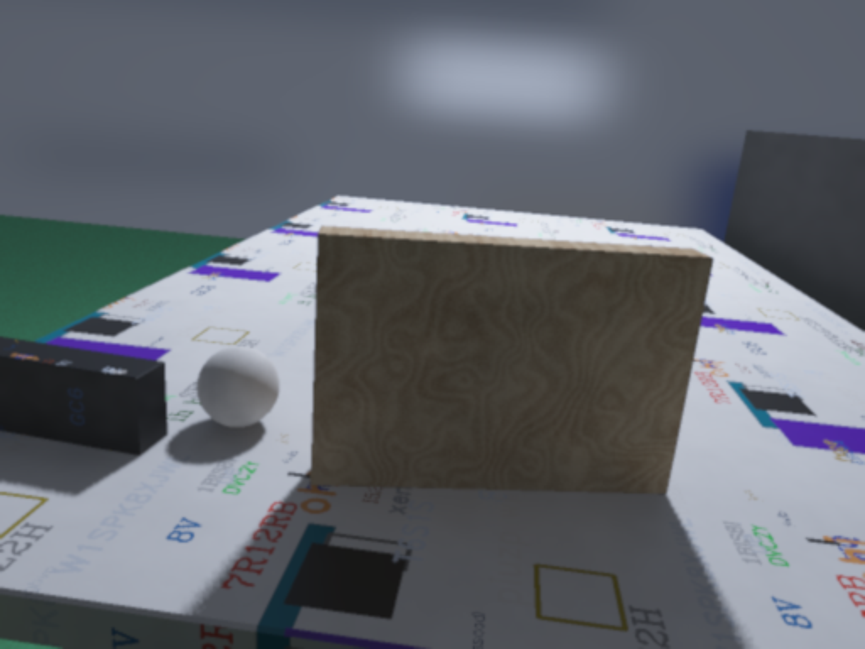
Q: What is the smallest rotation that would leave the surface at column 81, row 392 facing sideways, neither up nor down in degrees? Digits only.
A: 0
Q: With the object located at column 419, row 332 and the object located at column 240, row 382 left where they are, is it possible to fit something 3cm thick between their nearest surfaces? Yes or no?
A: yes
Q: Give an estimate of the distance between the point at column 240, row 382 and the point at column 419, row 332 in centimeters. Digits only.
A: 14
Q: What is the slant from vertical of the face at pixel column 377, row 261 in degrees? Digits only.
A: 0
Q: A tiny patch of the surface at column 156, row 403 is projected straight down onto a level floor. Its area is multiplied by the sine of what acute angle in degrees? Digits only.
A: 0
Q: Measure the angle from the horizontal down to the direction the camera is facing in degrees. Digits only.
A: 17
